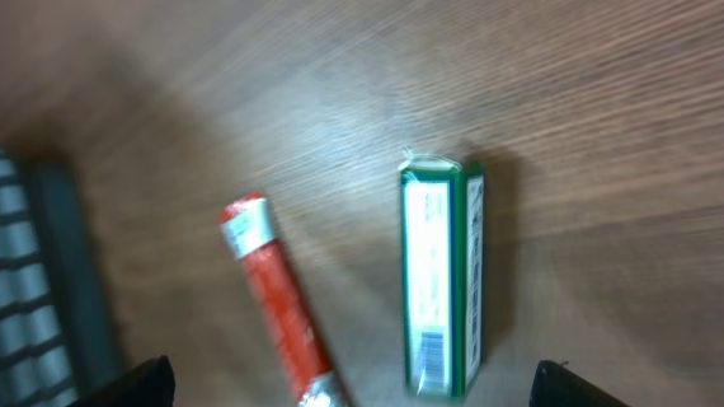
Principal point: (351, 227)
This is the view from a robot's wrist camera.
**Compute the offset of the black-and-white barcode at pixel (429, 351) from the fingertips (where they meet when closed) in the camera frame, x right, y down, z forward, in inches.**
1.2, 0.5, 2.5

